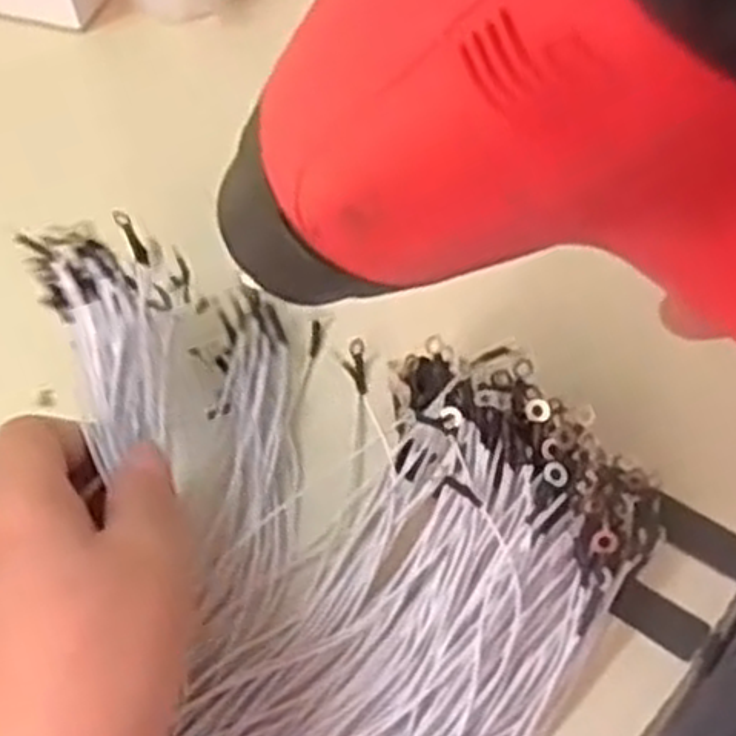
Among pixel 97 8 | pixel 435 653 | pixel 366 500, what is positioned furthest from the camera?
pixel 97 8

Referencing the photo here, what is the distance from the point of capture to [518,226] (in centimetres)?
21.2

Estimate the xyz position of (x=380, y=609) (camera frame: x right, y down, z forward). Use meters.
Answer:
(0.004, 0.077, 0.353)

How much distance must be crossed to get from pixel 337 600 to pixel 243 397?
8.4 cm

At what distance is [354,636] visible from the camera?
0.350 m

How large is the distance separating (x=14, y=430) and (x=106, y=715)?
98 millimetres

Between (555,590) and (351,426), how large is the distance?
0.100 metres

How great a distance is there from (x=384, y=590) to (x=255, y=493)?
0.191 ft

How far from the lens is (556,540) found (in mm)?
350

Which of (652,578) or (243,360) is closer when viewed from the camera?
(652,578)

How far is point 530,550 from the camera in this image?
34.2cm

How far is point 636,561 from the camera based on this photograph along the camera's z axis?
0.356 metres

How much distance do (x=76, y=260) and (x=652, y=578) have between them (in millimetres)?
219

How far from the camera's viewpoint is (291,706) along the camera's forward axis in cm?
33.9

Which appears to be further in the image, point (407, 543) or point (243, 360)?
point (243, 360)

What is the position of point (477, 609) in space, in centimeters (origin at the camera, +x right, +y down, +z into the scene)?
(3.4, 7.5, 34.3)

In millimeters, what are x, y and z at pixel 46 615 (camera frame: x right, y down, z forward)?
(-81, 62, 275)

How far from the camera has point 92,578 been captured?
0.923 ft

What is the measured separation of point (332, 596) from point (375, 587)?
14 millimetres

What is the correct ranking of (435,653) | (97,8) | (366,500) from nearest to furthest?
(435,653)
(366,500)
(97,8)

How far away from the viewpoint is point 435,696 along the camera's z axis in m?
0.333

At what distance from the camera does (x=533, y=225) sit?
0.209 metres

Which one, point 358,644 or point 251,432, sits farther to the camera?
point 251,432
